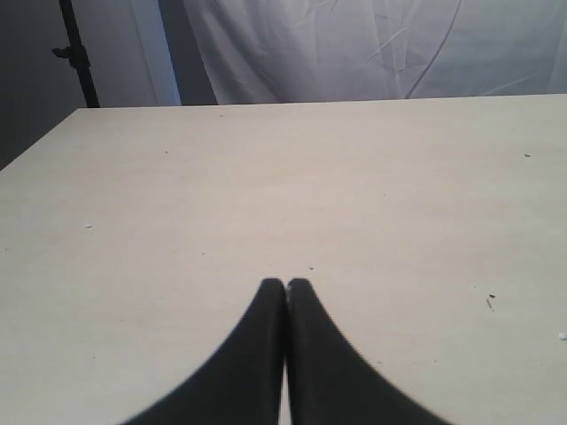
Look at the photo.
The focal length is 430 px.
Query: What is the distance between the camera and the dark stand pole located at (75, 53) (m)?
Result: Around 0.754 meters
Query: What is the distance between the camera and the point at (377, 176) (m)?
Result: Around 0.492 meters
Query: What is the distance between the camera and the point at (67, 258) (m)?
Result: Around 0.411 meters
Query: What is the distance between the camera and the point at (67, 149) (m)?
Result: Around 0.605 meters
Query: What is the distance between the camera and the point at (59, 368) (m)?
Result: Around 0.312 meters
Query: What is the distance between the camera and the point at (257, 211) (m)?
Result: Around 0.453 meters
